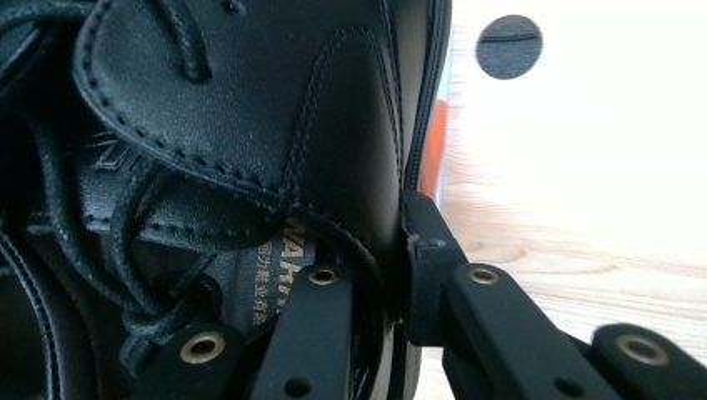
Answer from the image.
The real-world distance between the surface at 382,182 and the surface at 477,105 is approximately 24.6 centimetres.
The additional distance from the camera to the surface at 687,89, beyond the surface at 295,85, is 17.9 centimetres.
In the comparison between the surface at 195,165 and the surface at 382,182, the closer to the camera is the surface at 195,165.
